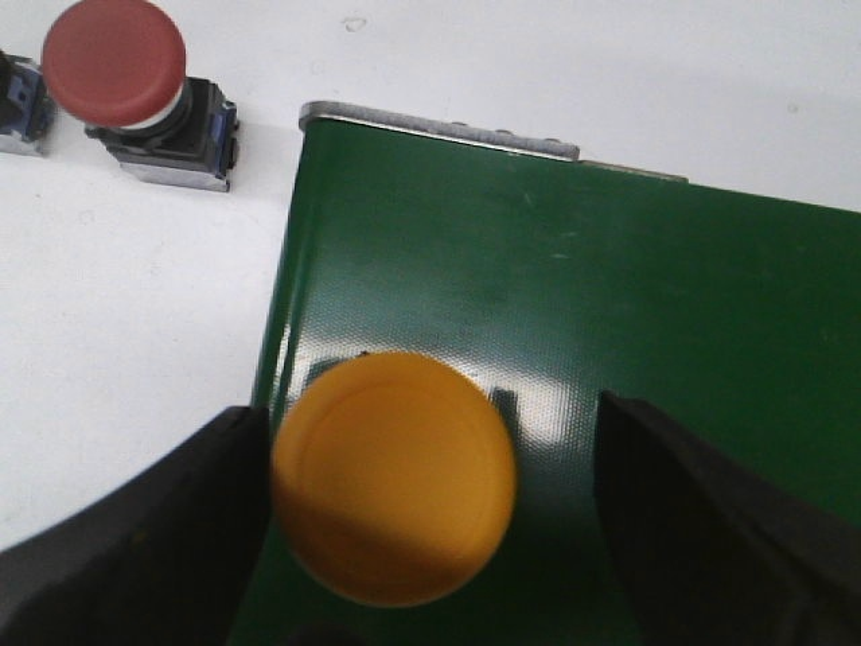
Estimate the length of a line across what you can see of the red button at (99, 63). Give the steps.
Actual span ≈ 3.7 cm
Edges: (42, 63), (184, 63)
Span in the image = 184 - 42 = 142 px
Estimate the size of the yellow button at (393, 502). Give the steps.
Actual span ≈ 4.2 cm
Edges: (393, 353), (393, 606)
Span in the image = 606 - 353 = 253 px
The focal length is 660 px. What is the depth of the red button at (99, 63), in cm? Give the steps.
Depth = focal length × actual span / span in the image = 660 × 3.7 / 142 = 17.2 cm
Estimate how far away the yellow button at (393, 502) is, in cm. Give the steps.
Depth = focal length × actual span / span in the image = 660 × 4.2 / 253 = 11.0 cm
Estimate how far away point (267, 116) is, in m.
0.257
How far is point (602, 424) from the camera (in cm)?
12.5
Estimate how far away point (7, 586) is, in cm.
6.3
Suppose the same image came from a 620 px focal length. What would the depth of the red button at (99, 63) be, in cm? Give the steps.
Depth = focal length × actual span / span in the image = 620 × 3.7 / 142 = 16.2 cm
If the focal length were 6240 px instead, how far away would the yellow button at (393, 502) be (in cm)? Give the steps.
Depth = focal length × actual span / span in the image = 6240 × 4.2 / 253 = 103.6 cm
